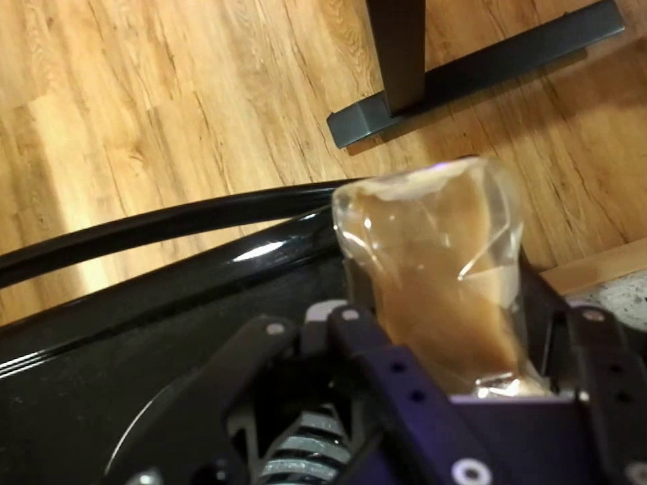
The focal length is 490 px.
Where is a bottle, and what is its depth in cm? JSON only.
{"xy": [437, 270], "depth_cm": 15.6}
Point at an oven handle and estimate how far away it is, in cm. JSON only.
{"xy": [120, 222], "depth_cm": 37.2}
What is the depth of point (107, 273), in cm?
122.9
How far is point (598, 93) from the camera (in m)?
1.109
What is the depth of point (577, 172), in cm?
111.0
